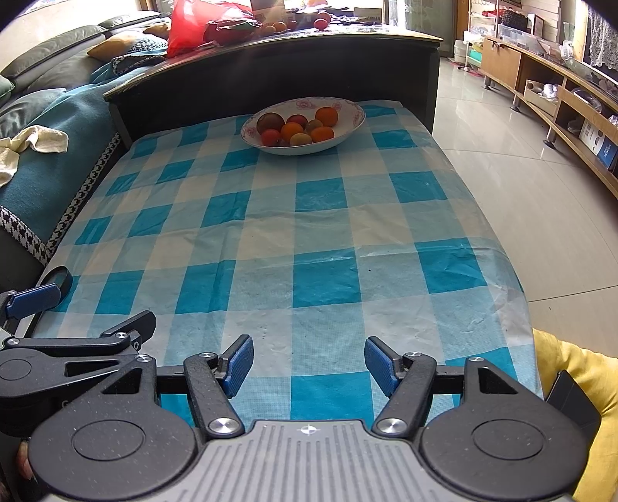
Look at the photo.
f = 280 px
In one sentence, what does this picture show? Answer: A black two-jawed gripper faces a table with a blue and white checked cover and a dish of fruit at its far end, in a room with a sofa on the left and a wooden shelf unit on the right.
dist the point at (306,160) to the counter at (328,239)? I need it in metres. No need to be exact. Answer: About 0.15 metres.
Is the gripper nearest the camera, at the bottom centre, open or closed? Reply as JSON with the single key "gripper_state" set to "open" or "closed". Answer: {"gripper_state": "open"}
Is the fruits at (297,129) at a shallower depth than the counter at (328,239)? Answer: No.
